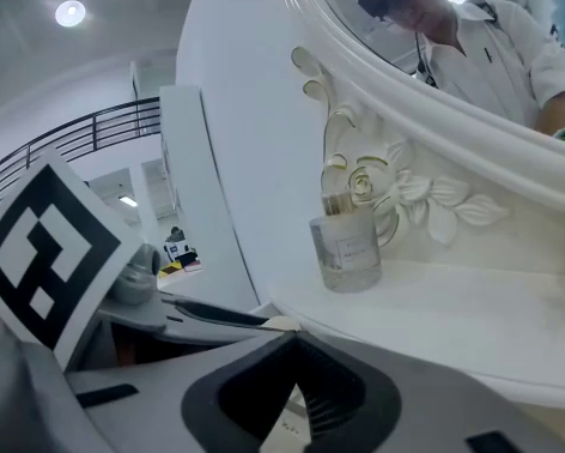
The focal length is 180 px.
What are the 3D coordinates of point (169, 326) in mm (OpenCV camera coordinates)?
(-59, 49, 76)

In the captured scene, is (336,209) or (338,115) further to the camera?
(338,115)

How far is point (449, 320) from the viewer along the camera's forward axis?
83 mm

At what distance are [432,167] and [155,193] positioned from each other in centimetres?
383.3

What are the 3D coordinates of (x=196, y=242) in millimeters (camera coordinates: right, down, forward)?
(-495, 86, 998)

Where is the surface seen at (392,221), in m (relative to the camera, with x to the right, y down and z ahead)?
(0.122, -0.008, 0.183)

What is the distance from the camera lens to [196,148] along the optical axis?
1.03 metres

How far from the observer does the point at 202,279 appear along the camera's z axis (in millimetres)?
996

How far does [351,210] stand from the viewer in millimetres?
168

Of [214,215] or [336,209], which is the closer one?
[336,209]

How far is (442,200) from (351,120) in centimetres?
13.6

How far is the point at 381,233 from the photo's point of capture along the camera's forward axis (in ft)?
0.63

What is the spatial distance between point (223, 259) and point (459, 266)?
1.09m

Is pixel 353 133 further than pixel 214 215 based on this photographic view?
No

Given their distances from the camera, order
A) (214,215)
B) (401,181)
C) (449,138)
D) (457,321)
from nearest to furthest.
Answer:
(457,321) < (449,138) < (401,181) < (214,215)

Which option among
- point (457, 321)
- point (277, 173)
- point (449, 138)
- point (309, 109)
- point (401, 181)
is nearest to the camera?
point (457, 321)

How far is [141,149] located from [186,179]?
283.1 centimetres

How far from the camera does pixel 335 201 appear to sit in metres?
0.17

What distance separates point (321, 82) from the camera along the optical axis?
0.689 feet

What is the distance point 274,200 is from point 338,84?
359mm

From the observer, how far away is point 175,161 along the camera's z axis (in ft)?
3.18

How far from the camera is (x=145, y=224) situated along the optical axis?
268.1 cm

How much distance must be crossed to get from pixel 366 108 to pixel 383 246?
159 mm
